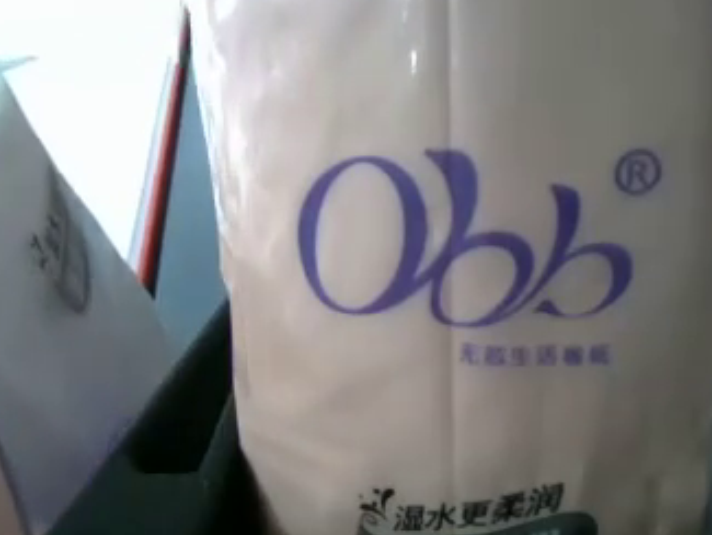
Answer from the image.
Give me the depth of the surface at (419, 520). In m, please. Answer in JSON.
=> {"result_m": 0.070}
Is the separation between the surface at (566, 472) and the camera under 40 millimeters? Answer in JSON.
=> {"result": false}
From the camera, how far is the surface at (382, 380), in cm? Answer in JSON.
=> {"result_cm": 6.8}
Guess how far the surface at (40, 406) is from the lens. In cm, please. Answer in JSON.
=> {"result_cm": 14.1}
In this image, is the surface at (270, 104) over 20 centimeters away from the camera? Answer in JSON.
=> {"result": false}
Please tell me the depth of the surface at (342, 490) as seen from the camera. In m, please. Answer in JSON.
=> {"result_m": 0.073}
